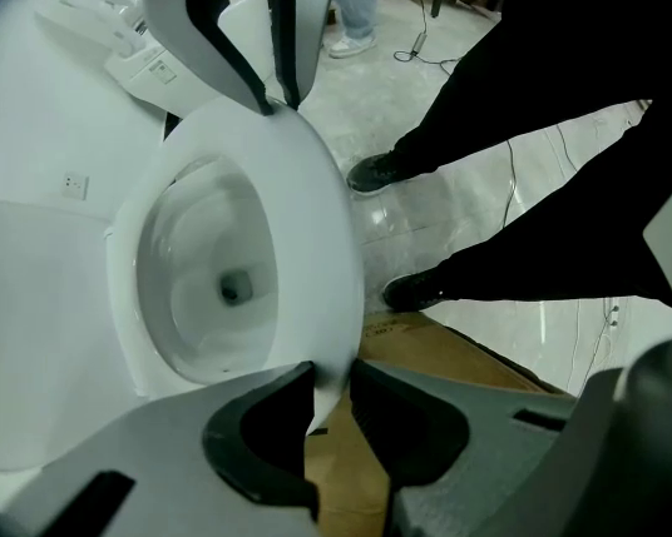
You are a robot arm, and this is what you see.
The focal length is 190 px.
* **larger camera distance the spot at pixel [271, 210] or the spot at pixel [334, 118]:** spot at pixel [334, 118]
* **the spot at pixel [411, 240] depth estimate (centimetres):** 60.3
* **the spot at pixel [350, 443] camera depth (centimetres):** 13.5
* **3D distance between the spot at pixel [406, 362] and the spot at pixel [271, 210] (centimetres):** 27.1
* **the spot at pixel [262, 124] z distance from camera (centimetres):** 10.6
* **Distance (the spot at pixel [334, 118], the spot at pixel [438, 343]) (centimetres):** 80.1
